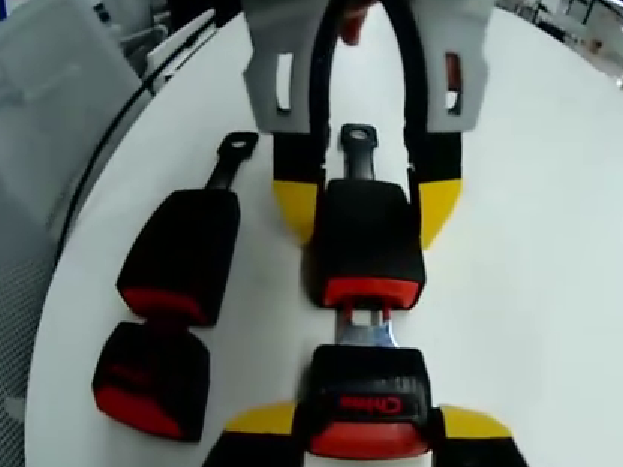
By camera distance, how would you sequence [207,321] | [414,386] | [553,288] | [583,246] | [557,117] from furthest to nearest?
[557,117], [583,246], [553,288], [207,321], [414,386]

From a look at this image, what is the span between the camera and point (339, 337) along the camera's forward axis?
0.463 ft

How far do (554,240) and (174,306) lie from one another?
0.251 metres

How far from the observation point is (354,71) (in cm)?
33.2

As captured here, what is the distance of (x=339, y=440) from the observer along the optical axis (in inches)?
3.79

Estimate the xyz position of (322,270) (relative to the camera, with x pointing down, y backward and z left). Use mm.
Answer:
(17, -143, -5)

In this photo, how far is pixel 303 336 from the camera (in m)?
0.148

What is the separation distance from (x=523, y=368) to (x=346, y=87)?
0.960 ft

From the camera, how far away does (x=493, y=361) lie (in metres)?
0.135

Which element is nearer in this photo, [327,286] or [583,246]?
[327,286]

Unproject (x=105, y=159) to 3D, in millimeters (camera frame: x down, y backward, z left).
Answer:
(-74, -247, 194)

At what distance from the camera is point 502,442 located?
0.062 metres

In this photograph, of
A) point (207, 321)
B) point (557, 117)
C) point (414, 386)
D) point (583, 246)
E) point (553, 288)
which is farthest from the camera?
point (557, 117)

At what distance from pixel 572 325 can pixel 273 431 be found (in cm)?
18.8

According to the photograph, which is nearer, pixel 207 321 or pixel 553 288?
pixel 207 321

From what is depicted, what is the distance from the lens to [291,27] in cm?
10.1

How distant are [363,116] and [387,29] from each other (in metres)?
0.342

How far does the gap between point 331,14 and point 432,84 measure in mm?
48

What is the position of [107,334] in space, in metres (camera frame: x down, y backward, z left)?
(0.052, -0.146, 0.118)

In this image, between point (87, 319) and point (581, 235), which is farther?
point (581, 235)

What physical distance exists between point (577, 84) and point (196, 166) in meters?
0.772

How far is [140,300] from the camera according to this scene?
132 millimetres

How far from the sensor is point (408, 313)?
154 millimetres
